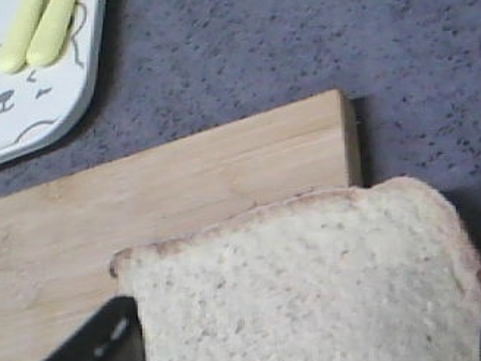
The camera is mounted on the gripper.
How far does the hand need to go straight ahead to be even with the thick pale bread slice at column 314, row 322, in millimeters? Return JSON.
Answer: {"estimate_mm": 104}
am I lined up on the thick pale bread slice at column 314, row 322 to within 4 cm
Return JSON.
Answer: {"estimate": false}
